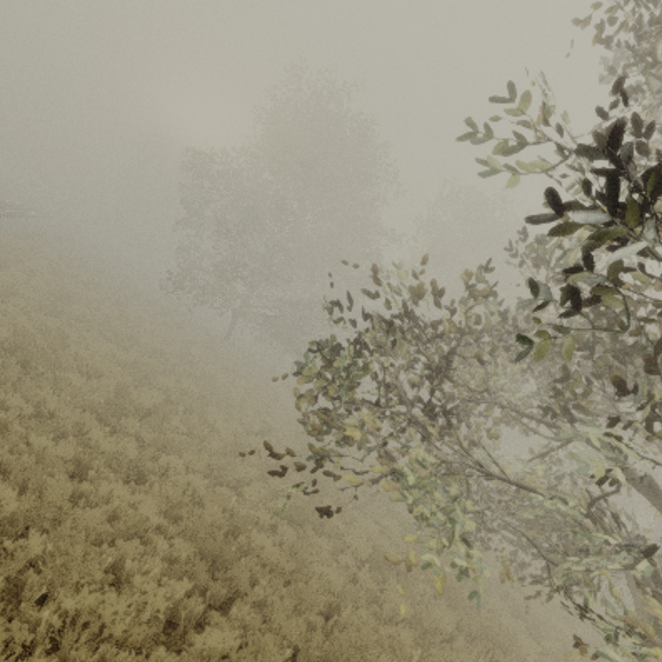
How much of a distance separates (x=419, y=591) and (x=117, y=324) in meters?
14.8

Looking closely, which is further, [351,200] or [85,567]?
[351,200]

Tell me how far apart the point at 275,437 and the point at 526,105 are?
1406 centimetres

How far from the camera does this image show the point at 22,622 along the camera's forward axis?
477cm

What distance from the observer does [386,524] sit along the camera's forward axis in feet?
45.4

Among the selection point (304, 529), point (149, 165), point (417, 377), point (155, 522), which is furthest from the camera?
point (149, 165)

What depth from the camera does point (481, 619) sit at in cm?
1036

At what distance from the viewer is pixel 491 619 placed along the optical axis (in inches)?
410

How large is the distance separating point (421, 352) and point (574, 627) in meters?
12.0

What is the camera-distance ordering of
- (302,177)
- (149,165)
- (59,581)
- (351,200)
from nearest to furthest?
1. (59,581)
2. (302,177)
3. (351,200)
4. (149,165)

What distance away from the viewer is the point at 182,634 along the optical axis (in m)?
6.06

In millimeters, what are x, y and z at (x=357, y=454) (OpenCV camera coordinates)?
(1157, 5457, 22943)

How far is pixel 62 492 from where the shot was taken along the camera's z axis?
6.87m

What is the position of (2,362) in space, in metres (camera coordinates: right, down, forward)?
(-6.05, 0.61, 9.75)

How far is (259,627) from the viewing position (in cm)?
675

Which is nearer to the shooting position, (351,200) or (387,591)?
(387,591)

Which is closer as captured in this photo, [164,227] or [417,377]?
[417,377]

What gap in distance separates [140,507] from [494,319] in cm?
596

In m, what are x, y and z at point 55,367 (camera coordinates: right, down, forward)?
(-6.19, 0.86, 11.92)

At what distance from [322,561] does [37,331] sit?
29.7 feet
